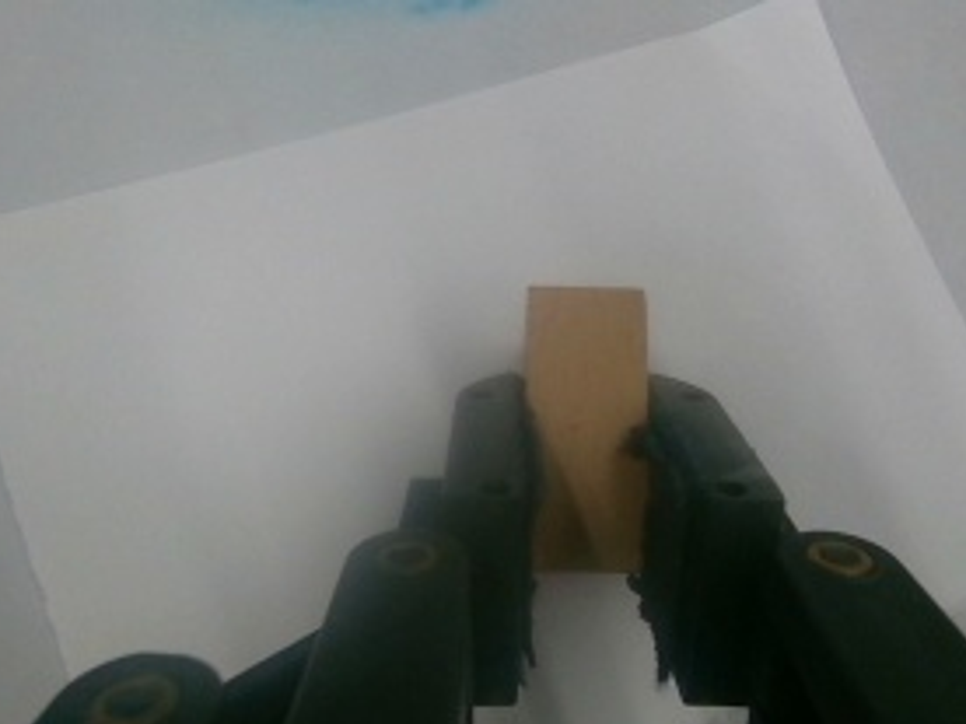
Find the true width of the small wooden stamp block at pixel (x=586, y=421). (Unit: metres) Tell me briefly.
In reality, the small wooden stamp block at pixel (x=586, y=421) is 0.012 metres wide.
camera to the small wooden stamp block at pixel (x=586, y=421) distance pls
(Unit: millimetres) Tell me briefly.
The small wooden stamp block at pixel (x=586, y=421) sits 92 millimetres from the camera.
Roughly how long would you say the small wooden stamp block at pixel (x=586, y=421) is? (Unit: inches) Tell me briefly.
The longest side of the small wooden stamp block at pixel (x=586, y=421) is approximately 1.4 inches.
